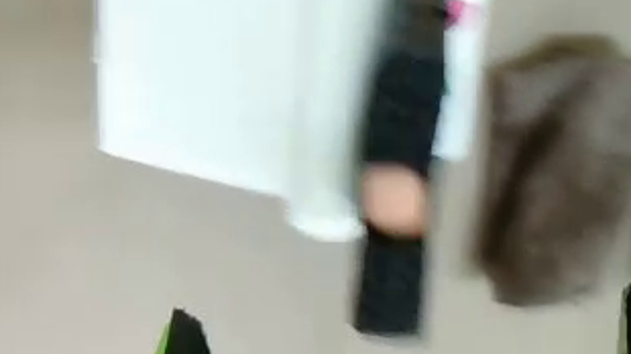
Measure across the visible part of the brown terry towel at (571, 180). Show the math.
Physical span: about 16.7 cm
Edges: (564, 299), (581, 39)
Span in pixels = sqrt((581 - 564)^2 + (299 - 39)^2) = 261 px
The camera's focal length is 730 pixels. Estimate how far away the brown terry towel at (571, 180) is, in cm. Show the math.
Depth = focal length * physical span / span in pixels = 730 * 16.7 / 261 = 46.7 cm
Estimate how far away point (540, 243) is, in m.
0.44
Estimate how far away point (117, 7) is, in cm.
25.1
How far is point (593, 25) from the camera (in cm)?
44.5
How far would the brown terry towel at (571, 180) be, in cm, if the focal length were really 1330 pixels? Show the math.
Depth = focal length * physical span / span in pixels = 1330 * 16.7 / 261 = 85.1 cm
